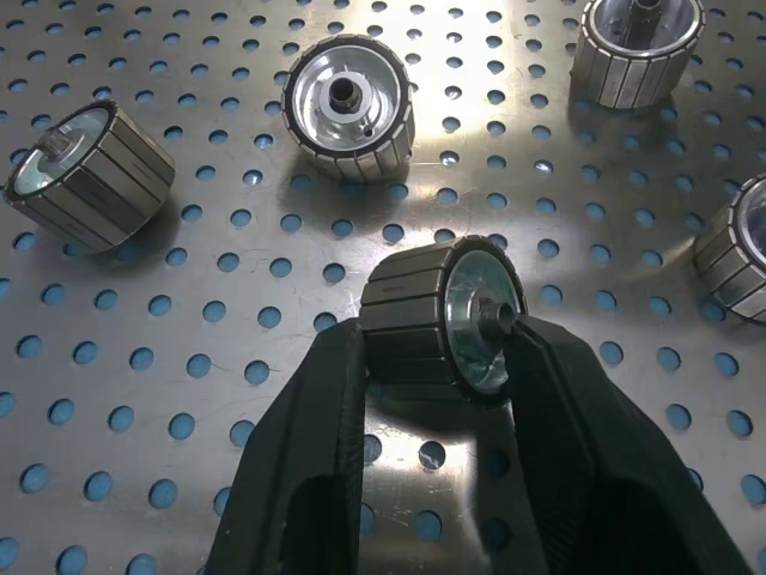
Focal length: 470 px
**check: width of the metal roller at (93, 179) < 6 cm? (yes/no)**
Yes.

